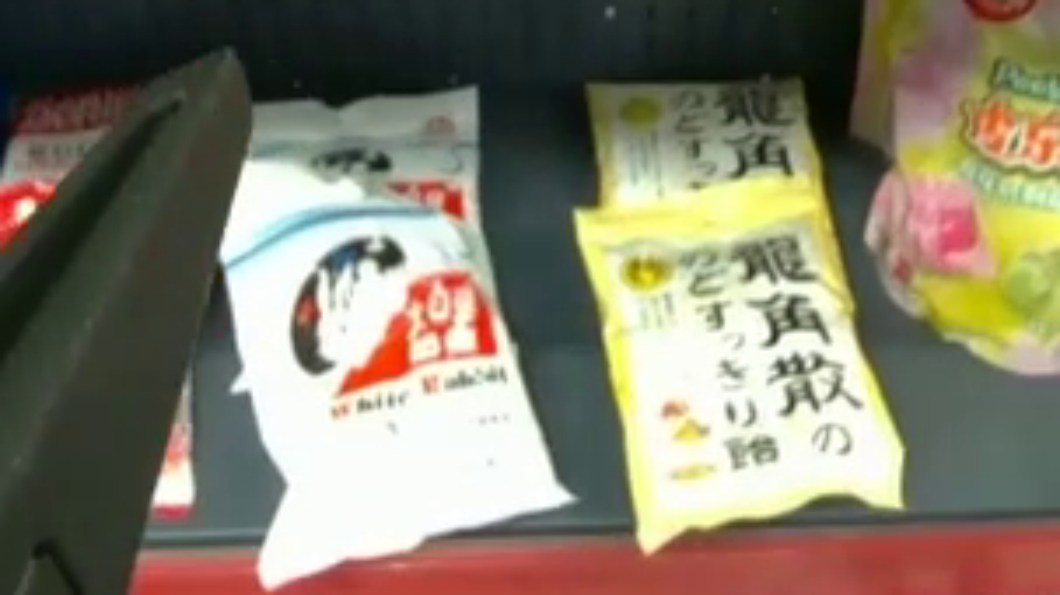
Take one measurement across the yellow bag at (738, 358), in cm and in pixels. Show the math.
Real size ≈ 11.5 cm
Endpoints: (615, 383), (855, 335)
Size in pixels = √((855 - 615)² + (383 - 335)²) = 245 px
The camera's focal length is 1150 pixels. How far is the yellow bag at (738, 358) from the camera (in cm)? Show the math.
Depth = focal length · real size / size in pixels = 1150 · 11.5 / 245 = 54.0 cm
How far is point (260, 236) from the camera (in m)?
0.520
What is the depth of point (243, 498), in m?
0.497
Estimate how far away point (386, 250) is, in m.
0.517
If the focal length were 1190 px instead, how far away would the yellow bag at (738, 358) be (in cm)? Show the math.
Depth = focal length · real size / size in pixels = 1190 · 11.5 / 245 = 55.9 cm
